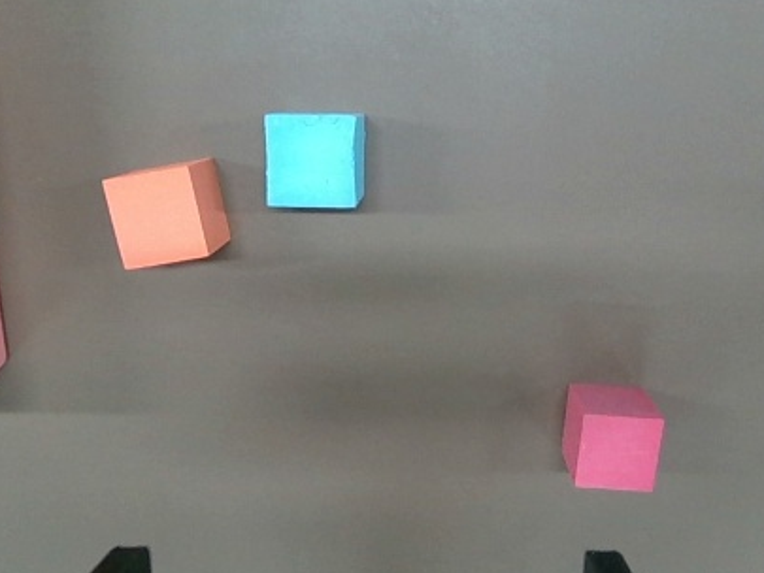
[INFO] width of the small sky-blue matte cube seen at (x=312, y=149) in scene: 0.062 m.
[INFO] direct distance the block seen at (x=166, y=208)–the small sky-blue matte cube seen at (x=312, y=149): 0.105 m.
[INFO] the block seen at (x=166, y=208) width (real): 0.077 m.
